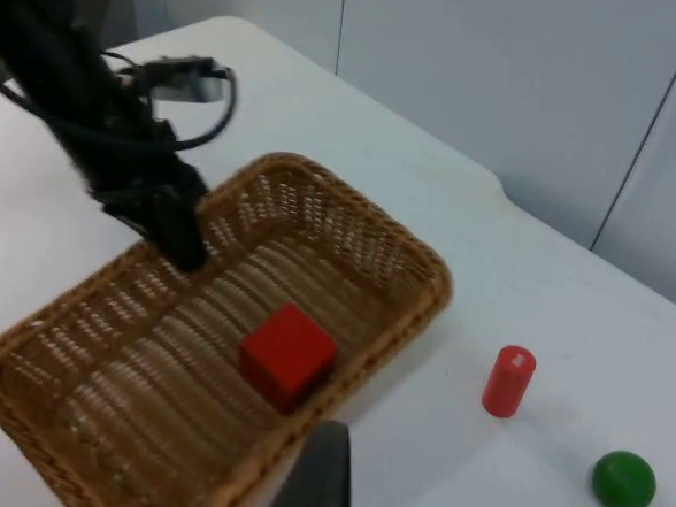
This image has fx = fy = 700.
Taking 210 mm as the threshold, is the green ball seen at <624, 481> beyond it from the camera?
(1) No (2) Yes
2
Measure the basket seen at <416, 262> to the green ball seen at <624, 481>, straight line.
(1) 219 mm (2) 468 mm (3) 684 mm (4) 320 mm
1
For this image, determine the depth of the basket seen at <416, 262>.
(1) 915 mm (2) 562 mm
2
